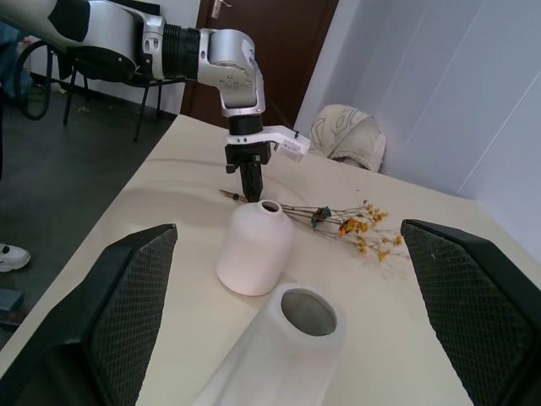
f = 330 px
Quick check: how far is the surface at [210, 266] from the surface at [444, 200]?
Looks like 70.8 centimetres.

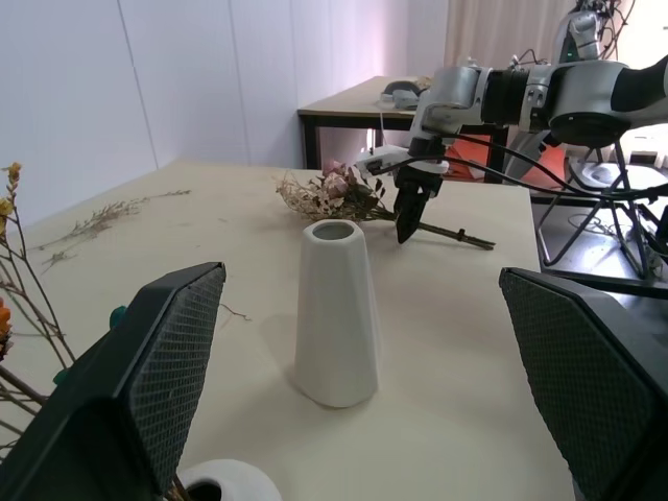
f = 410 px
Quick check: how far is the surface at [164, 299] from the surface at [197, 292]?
Looks like 1.0 centimetres.

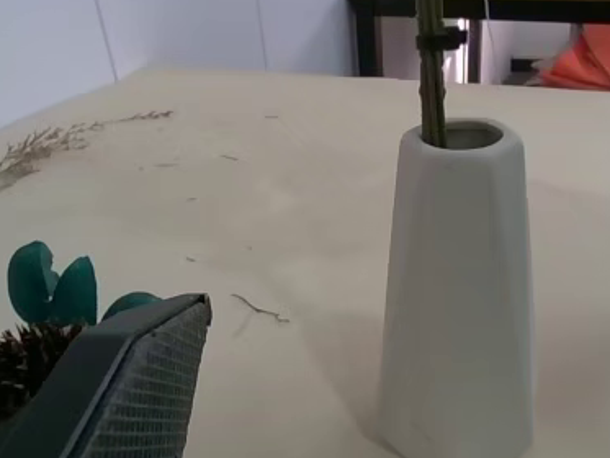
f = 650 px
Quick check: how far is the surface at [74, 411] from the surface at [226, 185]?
Looks like 50.3 centimetres.

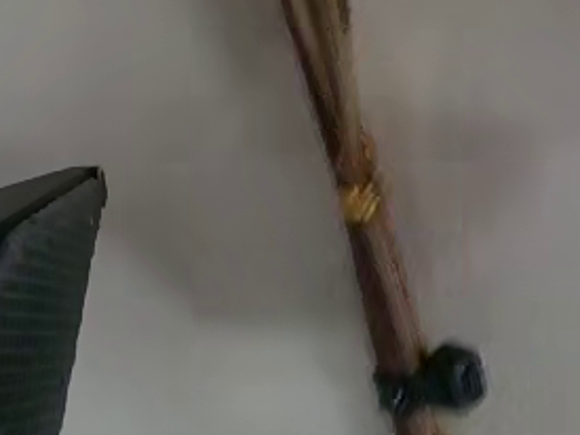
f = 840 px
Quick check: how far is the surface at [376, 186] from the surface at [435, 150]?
Looks like 1.4 centimetres.

